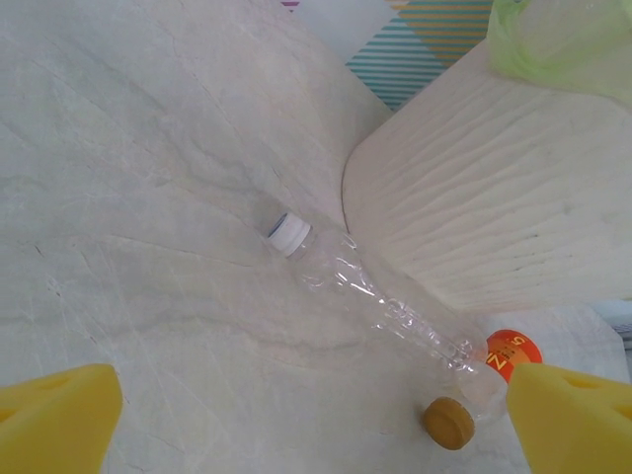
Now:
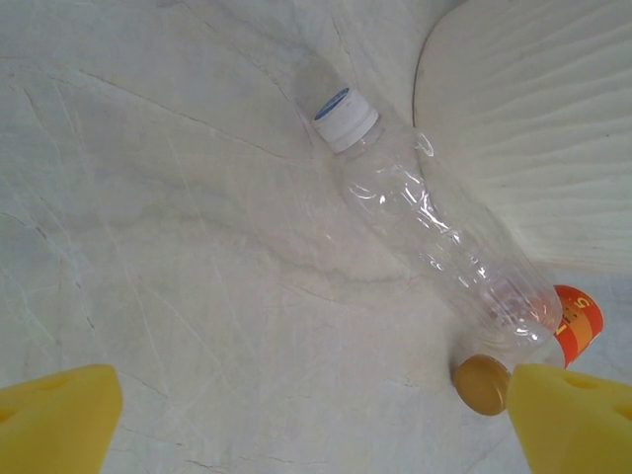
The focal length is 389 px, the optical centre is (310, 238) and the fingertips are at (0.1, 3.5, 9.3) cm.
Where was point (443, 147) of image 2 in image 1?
[369, 238]
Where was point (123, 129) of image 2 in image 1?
[140, 265]
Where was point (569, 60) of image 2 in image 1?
[426, 173]
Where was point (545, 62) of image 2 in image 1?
[414, 175]
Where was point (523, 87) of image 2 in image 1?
[406, 192]
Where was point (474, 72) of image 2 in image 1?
[376, 185]
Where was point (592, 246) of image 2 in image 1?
[486, 291]
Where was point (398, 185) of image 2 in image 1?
[339, 272]
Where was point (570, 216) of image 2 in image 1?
[462, 272]
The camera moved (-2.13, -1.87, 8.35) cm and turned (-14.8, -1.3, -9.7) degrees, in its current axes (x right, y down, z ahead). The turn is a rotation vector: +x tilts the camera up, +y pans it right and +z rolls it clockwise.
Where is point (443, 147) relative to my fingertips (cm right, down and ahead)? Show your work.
In image 1: (369, 238)
Lens distortion: small
Corrected for the turn = (369, 238) rotated by (14.8, 1.3, 9.7) degrees = (388, 147)
Parallax in x = 388 - 443 = -55 px
Pixels from centre = 388 - 310 = 78 px
Depth = (focal length * move right - pixels from centre * move ahead) / parallax = (389 * (-2.13) - 78 * 8.35) / (-55) = (-828.57 - 651.3) / (-55) = -1479.87 / (-55) = 26.9 cm
Right of the camera = (x - centre x) * depth / focal length = (443 - 310) * 26.9 / 389 = 9.2 cm
Down from the camera = (y - centre y) * depth / focal length = (147 - 238) * 26.9 / 389 = -6.3 cm
From the fingertips = (right, down, depth) - fingertips = (9.2, -6.3, 26.9) - (0.1, 3.5, 9.3) = (9.1, -9.8, 17.6) cm
Between the fingers? no
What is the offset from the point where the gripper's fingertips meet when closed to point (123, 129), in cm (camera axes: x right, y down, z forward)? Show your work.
In image 1: (140, 265)
Lens distortion: small
Corrected for the turn = (140, 265) rotated by (14.8, 1.3, 9.7) degrees = (153, 135)
Parallax in x = 153 - 123 = 30 px
Pixels from centre = 153 - 310 = -157 px
Depth = (focal length * move right - pixels from centre * move ahead) / parallax = (389 * (-2.13) - (-157) * 8.35) / 30 = (-828.57 - (-1310.95)) / 30 = 482.38 / 30 = 16.1 cm
Right of the camera = (x - centre x) * depth / focal length = (123 - 310) * 16.1 / 389 = -7.7 cm
Down from the camera = (y - centre y) * depth / focal length = (129 - 238) * 16.1 / 389 = -4.5 cm
From the fingertips = (right, down, depth) - fingertips = (-7.7, -4.5, 16.1) - (0.1, 3.5, 9.3) = (-7.8, -8.0, 6.8) cm
Between the fingers? no
